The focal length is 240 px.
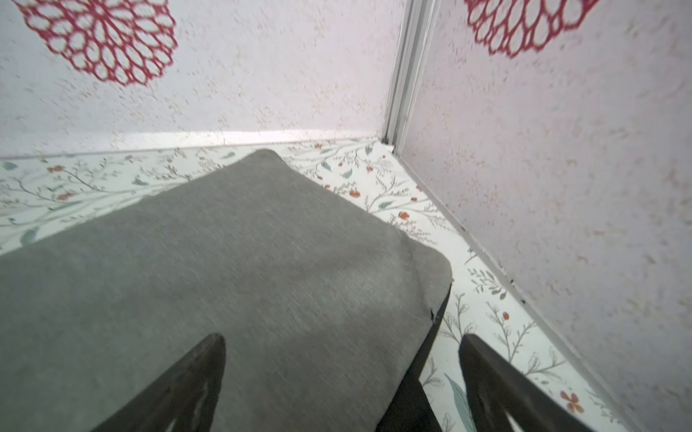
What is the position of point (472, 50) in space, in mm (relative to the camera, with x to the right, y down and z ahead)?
(184, -216, 342)

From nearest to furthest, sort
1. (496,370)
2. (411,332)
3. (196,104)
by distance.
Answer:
1. (496,370)
2. (411,332)
3. (196,104)

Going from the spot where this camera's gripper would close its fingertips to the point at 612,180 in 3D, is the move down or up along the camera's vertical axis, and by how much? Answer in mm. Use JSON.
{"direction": "up", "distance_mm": 79}

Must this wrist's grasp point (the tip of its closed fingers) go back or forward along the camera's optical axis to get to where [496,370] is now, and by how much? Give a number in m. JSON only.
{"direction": "back", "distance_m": 0.020}

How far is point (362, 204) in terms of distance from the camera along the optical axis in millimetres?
346

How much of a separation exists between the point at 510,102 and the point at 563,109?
0.202 ft

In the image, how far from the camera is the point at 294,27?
399mm

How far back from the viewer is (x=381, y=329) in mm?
208

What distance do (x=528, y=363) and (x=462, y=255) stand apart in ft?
0.358

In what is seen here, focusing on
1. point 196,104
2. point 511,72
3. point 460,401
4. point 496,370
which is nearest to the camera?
point 496,370

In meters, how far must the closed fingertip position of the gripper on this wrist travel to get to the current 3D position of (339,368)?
0.107

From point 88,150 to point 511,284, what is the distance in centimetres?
67.3

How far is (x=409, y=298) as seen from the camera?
0.231 m

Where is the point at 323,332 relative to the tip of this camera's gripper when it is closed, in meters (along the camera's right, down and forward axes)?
(-0.017, 0.042, 0.107)

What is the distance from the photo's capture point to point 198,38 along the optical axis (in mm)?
372

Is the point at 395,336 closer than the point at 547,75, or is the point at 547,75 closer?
the point at 395,336

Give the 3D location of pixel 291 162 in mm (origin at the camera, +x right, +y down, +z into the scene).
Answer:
(-87, -81, 410)

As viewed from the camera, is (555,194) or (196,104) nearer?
(555,194)

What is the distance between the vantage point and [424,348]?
0.199 metres

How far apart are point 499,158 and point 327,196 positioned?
0.760 feet

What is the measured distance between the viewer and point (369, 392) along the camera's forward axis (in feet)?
0.573

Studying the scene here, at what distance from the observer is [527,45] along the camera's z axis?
27.2cm

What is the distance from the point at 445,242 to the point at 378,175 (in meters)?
0.159

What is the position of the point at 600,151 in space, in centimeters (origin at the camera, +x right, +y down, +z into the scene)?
(23.8, -5.4, 22.3)

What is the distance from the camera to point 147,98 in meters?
0.393

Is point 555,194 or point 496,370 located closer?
point 496,370

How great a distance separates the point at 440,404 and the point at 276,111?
1.532 feet
